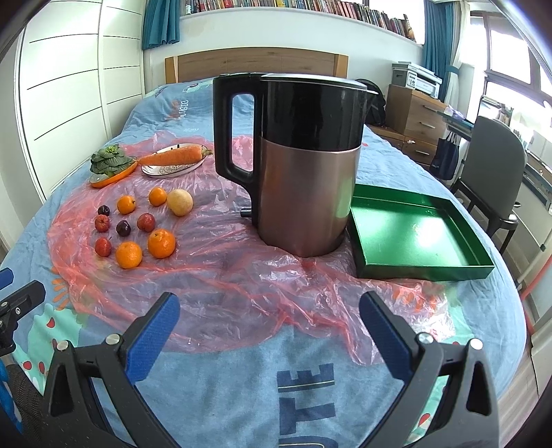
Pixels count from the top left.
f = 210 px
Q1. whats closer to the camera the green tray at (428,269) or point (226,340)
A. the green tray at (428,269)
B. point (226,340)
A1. B

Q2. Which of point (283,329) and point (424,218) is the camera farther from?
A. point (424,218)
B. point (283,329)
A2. A

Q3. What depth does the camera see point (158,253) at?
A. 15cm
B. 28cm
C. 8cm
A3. B

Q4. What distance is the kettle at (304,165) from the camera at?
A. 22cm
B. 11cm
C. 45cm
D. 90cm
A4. A

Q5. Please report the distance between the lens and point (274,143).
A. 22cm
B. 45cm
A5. A

